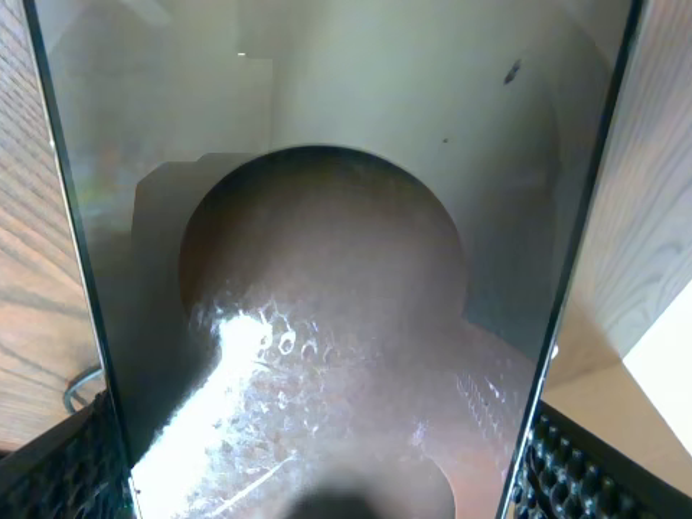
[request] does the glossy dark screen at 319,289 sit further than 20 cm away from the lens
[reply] no
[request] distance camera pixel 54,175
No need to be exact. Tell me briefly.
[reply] Pixel 54,175 appears at a camera distance of 19 cm.
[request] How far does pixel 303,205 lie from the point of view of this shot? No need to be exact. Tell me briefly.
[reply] The camera is separated from pixel 303,205 by 8 cm.
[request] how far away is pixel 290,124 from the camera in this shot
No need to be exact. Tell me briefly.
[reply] Pixel 290,124 has a depth from the camera of 7 cm.
